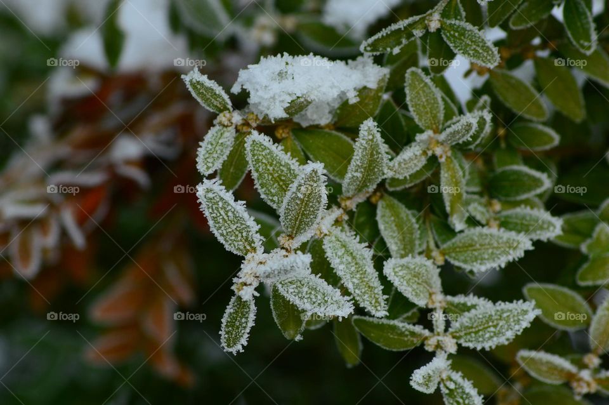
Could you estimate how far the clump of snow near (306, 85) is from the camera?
about 19.3 cm
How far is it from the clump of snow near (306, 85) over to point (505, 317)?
about 6.5 cm
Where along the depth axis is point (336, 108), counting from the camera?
about 20.5 cm
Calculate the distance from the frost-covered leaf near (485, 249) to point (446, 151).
about 2.3 cm
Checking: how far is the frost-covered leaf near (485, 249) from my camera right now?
about 19.6 cm
